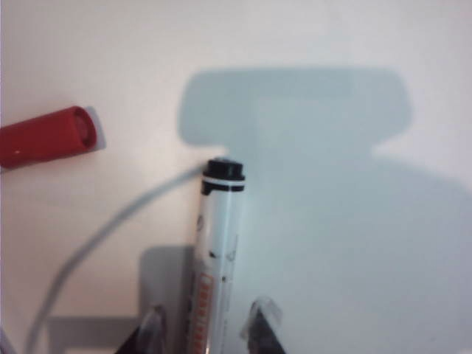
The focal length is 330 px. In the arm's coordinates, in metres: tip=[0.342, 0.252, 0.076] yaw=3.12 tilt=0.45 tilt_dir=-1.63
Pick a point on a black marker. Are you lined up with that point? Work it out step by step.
Black marker: at (215, 258)
Spot straight below the gripper: (214, 277)
Offset right in the image ≈ 0.001 m
Offset up in the image ≈ 0.006 m
Image right, in the arm's axes = (cos(yaw), sin(yaw)) = (cos(3.12), sin(3.12)) = (-1.000, 0.022)
Image up, in the arm's axes = (-sin(yaw), cos(yaw)) = (-0.022, -1.000)
Move = offset right × image right + offset up × image up = 0.001 × (-1.000, 0.022) + 0.006 × (-0.022, -1.000) = (-0.001, -0.006) m
Goal = tip + move = (0.342, 0.252) + (-0.001, -0.006) = (0.341, 0.246) m
Distance to move = √((-0.001)² + (-0.006)²) = 0.006 m
Lined up (within 0.02 m)? 0.006 < 0.02, so yes
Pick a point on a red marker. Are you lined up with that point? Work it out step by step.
Red marker: at (46, 137)
Spot straight below the gripper: (214, 277)
Offset right in the image ≈ -0.056 m
Offset up in the image ≈ 0.047 m
Image right, in the arm's axes = (cos(yaw), sin(yaw)) = (cos(3.12), sin(3.12)) = (-1.000, 0.022)
Image up, in the arm's axes = (-sin(yaw), cos(yaw)) = (-0.022, -1.000)
Move = offset right × image right + offset up × image up = -0.056 × (-1.000, 0.022) + 0.047 × (-0.022, -1.000) = (0.055, -0.048) m
Goal = tip + move = (0.342, 0.252) + (0.055, -0.048) = (0.397, 0.204) m
Distance to move = √(0.055² + (-0.048)²) = 0.073 m
Lined up (within 0.02 m)? 0.073 ≥ 0.02, so no
